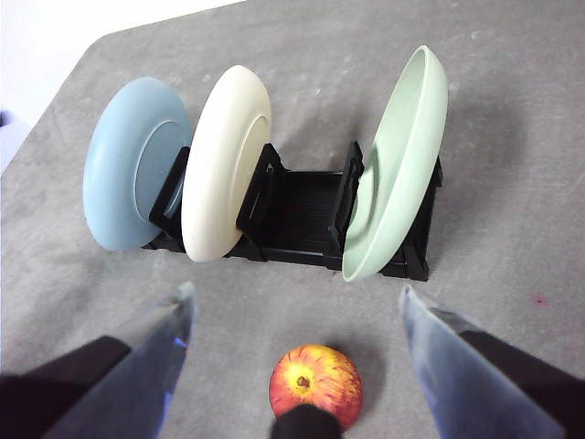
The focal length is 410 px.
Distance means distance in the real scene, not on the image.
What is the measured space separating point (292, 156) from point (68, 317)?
363 millimetres

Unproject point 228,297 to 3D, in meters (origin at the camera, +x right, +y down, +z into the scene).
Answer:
(-0.081, 0.090, 0.464)

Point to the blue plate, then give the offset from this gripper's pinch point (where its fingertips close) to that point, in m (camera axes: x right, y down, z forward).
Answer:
(132,175), offset (-0.168, -0.069, 0.282)

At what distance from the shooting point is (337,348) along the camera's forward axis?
0.388 metres

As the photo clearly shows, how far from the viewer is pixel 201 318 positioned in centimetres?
46.3

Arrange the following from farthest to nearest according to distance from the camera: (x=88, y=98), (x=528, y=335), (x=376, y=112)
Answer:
(x=88, y=98)
(x=376, y=112)
(x=528, y=335)

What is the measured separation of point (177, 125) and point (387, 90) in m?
0.266

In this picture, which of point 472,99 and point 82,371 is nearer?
point 82,371

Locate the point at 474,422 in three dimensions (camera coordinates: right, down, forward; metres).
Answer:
(0.039, 0.045, 0.092)

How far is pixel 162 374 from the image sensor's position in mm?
106

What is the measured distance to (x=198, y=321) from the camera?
46.2 cm

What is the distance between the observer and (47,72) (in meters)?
0.929

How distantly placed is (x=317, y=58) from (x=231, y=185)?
0.345 m

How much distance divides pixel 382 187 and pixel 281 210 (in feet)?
0.417

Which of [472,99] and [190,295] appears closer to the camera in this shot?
[190,295]

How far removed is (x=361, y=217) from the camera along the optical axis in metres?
0.429

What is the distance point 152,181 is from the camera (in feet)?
1.484

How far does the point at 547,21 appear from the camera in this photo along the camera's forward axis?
1.588 feet

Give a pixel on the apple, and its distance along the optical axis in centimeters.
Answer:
[315,382], 31.6 centimeters
